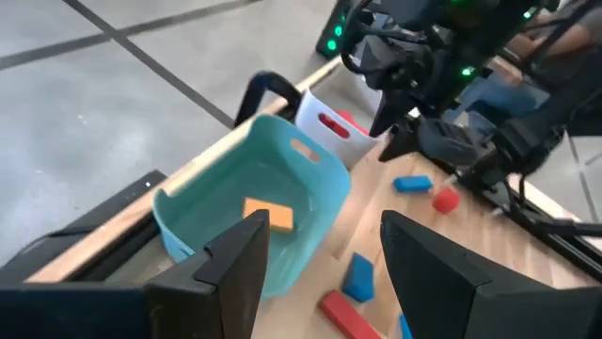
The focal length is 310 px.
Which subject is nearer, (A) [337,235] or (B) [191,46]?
(A) [337,235]

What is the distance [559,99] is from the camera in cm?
48.0

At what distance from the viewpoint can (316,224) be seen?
14.70 inches

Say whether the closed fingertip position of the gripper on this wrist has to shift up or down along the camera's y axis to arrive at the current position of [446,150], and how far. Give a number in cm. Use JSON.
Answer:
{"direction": "up", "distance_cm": 4.3}

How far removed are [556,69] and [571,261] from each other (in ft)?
3.627

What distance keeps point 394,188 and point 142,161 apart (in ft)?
3.764

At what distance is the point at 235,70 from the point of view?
6.326ft

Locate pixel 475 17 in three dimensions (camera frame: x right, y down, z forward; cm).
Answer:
(14.4, -13.0, 25.2)

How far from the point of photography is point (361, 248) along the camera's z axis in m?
0.414

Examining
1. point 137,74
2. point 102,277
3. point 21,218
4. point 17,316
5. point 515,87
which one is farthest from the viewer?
point 137,74

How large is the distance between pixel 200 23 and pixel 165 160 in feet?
4.081

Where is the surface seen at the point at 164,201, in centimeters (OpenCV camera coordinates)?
(-12.7, 2.6, 27.9)

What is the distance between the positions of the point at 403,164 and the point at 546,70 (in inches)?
48.74

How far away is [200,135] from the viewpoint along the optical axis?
4.950 ft

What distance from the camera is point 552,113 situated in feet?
1.598

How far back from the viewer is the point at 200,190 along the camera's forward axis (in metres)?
0.343

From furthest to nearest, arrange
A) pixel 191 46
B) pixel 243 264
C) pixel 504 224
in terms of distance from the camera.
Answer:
1. pixel 191 46
2. pixel 504 224
3. pixel 243 264

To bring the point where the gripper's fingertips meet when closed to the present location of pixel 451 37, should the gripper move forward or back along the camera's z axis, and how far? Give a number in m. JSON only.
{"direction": "forward", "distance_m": 0.166}

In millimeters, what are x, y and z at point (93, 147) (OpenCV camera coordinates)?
(-859, -103, 1239)

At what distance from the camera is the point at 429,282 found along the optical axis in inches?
2.99

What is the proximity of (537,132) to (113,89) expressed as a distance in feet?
5.400

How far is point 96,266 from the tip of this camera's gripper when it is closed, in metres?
0.257

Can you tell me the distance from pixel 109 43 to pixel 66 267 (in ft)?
5.839

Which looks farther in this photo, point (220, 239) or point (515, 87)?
point (515, 87)

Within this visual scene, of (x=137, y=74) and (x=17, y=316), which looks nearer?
(x=17, y=316)

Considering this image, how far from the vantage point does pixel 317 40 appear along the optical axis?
2574mm

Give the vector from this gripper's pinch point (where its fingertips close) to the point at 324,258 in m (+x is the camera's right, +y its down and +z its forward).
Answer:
(0.017, 0.089, 0.273)
